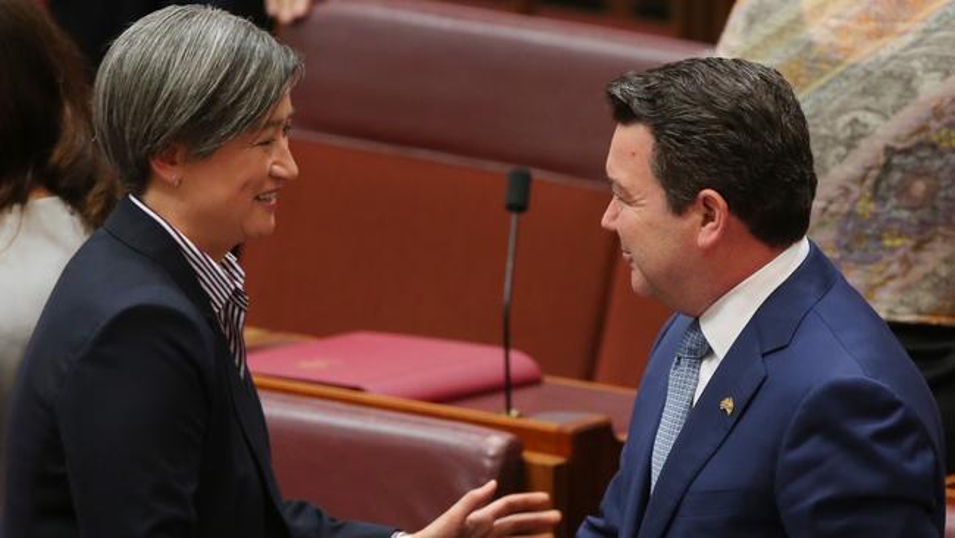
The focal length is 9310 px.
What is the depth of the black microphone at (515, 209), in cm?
992.0
